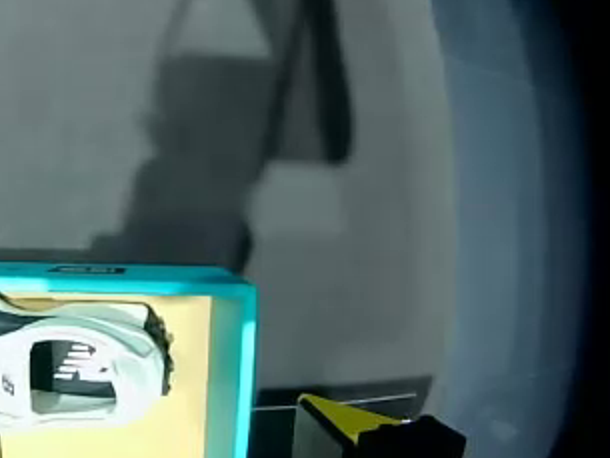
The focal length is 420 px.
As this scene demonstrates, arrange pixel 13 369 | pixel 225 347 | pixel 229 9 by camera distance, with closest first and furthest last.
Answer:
pixel 13 369
pixel 225 347
pixel 229 9

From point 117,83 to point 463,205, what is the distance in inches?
15.68

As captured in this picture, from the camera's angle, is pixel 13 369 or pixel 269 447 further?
pixel 269 447

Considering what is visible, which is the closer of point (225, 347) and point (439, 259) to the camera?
point (225, 347)

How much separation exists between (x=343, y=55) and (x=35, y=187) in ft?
1.108

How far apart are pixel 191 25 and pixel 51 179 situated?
0.203m

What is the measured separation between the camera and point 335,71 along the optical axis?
424 mm

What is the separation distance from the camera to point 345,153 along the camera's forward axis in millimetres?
425

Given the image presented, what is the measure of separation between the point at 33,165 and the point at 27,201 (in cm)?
3.4

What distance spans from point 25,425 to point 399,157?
42.6cm

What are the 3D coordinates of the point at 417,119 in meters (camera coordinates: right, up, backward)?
(0.132, 0.121, -0.459)

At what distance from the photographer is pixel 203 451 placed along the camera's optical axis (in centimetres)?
37.0

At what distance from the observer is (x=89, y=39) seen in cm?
33.8

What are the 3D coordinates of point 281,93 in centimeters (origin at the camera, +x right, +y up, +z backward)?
(-1.8, 13.2, -40.3)

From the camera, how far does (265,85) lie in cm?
39.7

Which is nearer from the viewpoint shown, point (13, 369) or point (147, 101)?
point (13, 369)

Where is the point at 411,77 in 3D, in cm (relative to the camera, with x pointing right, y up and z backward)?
(13.2, 17.0, -45.9)

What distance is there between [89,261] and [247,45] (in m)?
0.259

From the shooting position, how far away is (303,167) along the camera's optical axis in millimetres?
409

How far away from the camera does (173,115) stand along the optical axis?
0.366 metres

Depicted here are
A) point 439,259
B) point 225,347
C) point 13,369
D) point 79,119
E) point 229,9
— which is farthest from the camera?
point 439,259

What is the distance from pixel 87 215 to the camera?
338 millimetres

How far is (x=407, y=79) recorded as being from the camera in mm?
456
